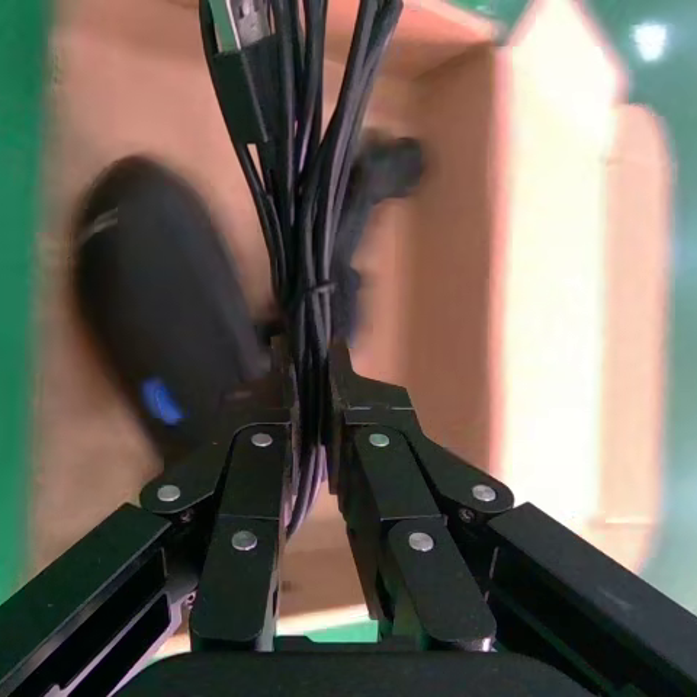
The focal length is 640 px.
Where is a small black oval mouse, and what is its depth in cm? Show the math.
Pixel: (167, 341)
Edges: (93, 340), (231, 263)
Apparent size = √((231 - 93)² + (340 - 263)²) = 158 px
Physical size ≈ 5.8 cm
Depth = focal length · physical size / apparent size = 640 · 5.8 / 158 = 23.5 cm
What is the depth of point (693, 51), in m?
0.429
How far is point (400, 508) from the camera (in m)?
0.095
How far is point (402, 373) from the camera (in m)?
0.301
